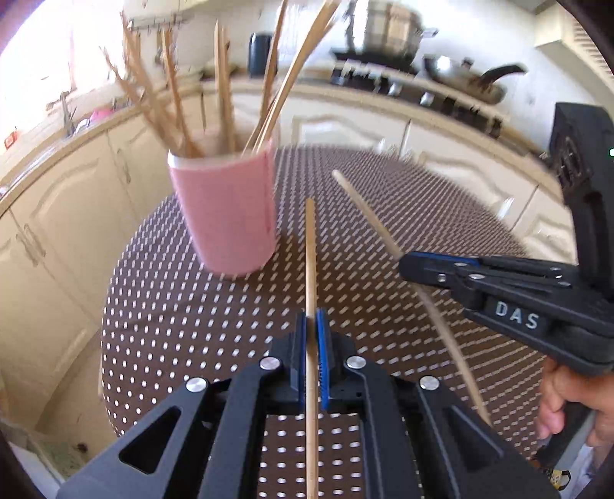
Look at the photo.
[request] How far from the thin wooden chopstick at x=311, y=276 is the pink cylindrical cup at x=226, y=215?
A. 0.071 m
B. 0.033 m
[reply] A.
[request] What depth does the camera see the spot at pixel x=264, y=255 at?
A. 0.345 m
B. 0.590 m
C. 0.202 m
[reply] C.
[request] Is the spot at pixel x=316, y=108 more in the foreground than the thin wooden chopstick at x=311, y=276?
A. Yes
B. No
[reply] B.
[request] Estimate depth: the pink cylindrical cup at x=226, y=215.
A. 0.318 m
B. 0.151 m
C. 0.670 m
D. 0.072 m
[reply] B.
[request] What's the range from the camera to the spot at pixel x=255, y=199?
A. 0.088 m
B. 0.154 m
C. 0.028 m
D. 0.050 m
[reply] B.
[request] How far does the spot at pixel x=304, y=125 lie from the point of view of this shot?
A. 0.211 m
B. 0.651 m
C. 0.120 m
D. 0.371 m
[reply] B.
